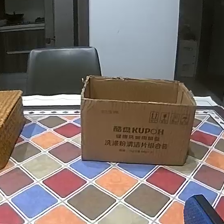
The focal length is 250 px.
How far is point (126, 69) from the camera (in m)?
1.640
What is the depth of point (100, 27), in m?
1.506
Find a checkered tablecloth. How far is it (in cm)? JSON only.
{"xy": [87, 195], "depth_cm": 45.8}
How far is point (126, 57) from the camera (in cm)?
160.1
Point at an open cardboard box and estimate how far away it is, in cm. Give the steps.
Pixel: (136, 122)
Edges: (80, 117), (193, 124)
Span in the image = √((193 - 80)² + (124 - 117)²) = 113 px
True span ≈ 23.1 cm
Distance from the camera = focal length × true span / span in the image = 250 × 23.1 / 113 = 51.1 cm
